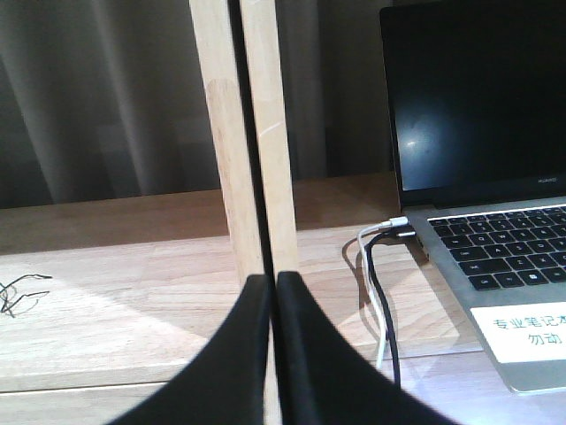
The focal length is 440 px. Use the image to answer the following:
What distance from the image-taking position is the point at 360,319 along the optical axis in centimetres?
34.5

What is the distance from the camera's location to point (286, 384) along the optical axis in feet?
0.282

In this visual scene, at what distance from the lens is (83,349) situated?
0.348 meters

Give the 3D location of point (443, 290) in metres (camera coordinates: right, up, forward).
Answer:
(0.140, -0.079, 0.362)

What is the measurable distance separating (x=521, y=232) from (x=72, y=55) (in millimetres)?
580

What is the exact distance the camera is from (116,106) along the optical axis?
63.1 centimetres

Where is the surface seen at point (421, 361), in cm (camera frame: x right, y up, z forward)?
(11.0, -12.4, 32.9)

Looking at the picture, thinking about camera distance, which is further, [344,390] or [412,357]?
[412,357]

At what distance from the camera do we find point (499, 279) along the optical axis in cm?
35.0

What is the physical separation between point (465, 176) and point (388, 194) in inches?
3.68

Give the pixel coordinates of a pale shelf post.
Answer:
(271, 133)

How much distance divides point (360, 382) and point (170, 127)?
61.2cm

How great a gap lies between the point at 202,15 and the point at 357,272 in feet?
0.914

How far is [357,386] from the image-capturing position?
68 mm

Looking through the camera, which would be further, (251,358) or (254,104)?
(254,104)

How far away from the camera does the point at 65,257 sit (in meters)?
0.477

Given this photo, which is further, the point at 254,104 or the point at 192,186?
the point at 192,186

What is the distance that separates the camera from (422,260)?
0.404 m
